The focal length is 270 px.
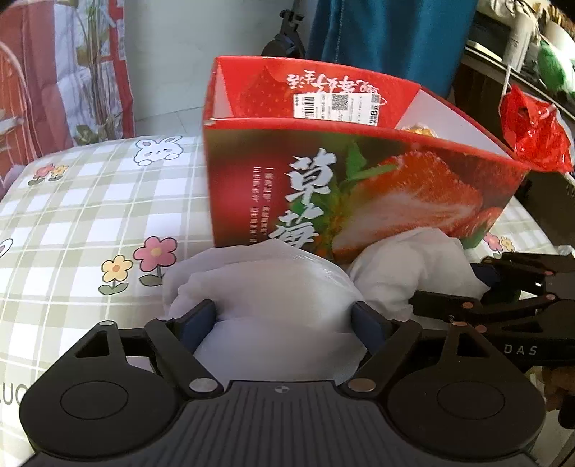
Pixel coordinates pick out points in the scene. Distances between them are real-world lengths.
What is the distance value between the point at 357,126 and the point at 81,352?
0.16 meters

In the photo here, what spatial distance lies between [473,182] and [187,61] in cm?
186.1

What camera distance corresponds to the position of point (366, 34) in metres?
0.33

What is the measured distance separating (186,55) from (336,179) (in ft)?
5.99

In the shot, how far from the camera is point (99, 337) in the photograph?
0.07 meters

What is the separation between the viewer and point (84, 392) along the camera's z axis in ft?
0.15

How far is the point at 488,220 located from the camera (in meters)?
0.23

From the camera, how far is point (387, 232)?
0.688 ft

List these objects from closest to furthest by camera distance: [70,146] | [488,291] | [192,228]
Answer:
1. [488,291]
2. [192,228]
3. [70,146]

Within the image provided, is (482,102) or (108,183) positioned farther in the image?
(482,102)

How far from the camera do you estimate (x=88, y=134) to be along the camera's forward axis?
512 mm

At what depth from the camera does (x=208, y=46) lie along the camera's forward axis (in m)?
1.38

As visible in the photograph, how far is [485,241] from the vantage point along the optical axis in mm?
289

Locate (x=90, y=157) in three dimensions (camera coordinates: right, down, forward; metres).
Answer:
(-0.289, -0.128, 0.313)

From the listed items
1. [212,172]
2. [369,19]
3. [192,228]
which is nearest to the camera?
[212,172]

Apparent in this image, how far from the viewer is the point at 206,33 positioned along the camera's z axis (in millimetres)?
1302

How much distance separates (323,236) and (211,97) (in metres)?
0.13

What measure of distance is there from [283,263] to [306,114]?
0.28m

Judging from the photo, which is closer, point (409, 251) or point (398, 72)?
point (409, 251)

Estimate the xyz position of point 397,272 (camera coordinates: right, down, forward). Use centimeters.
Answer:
(7.6, 2.0, 16.4)

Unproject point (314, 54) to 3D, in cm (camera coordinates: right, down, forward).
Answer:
(5.3, -31.0, 36.2)

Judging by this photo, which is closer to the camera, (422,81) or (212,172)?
(212,172)

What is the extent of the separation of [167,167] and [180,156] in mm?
29
